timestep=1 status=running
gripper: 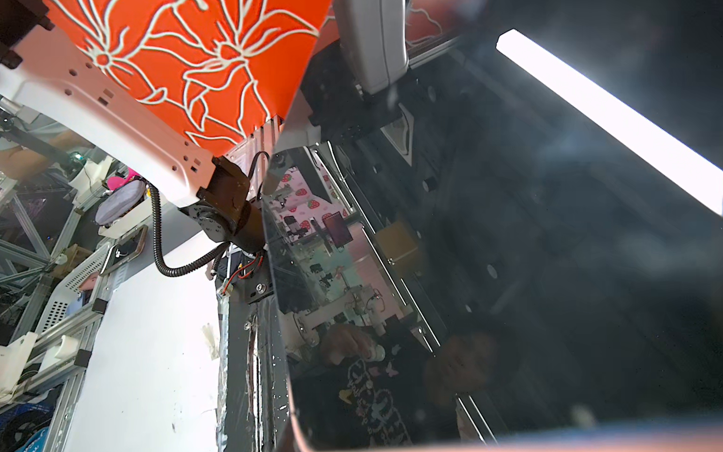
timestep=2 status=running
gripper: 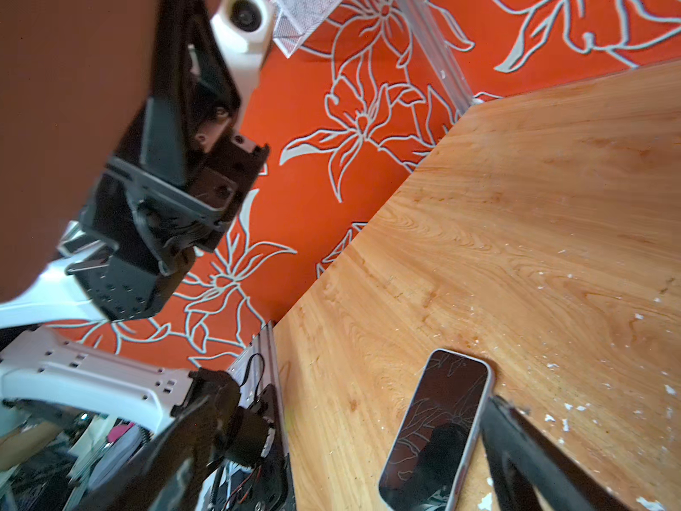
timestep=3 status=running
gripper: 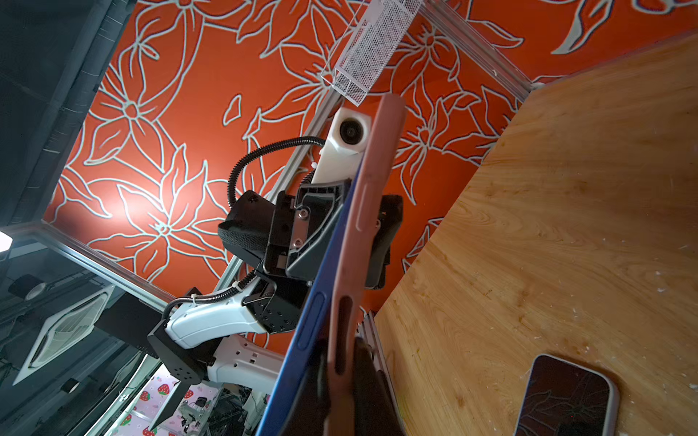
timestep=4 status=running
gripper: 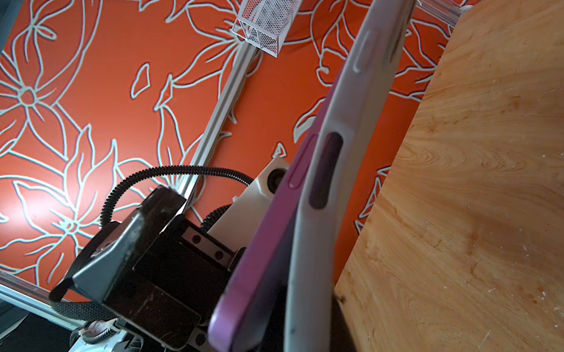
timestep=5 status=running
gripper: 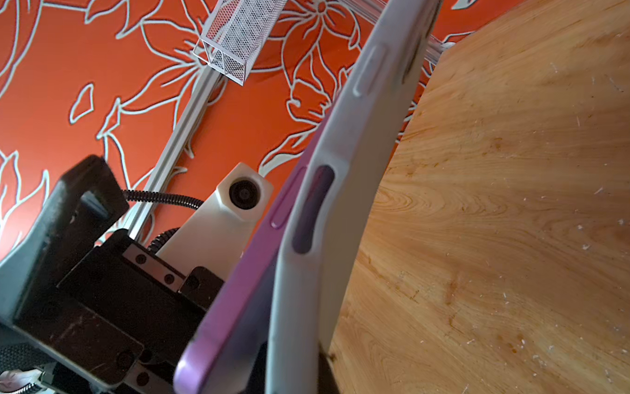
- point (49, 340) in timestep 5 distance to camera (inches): 5.2
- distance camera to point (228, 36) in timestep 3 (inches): 24.4
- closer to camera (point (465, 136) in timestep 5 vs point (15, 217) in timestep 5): point (465, 136) in timestep 5
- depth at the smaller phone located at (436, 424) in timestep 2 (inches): 11.2
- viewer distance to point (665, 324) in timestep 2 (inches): 8.4
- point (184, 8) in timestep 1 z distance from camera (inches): 20.0
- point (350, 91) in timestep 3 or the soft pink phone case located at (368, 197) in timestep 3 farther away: point (350, 91) in timestep 3
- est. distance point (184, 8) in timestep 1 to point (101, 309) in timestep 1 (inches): 23.8
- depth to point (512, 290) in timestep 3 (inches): 14.9
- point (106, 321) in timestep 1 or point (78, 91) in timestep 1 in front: point (78, 91) in timestep 1
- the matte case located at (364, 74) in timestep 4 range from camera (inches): 2.8
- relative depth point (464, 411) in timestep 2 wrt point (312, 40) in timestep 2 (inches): -12.9
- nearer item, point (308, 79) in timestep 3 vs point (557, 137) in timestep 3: point (557, 137) in timestep 3
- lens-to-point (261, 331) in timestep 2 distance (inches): 29.0
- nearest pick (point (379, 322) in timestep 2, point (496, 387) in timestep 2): point (496, 387) in timestep 2
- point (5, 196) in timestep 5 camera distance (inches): 22.9
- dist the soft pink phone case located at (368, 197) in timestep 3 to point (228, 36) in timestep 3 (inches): 28.9
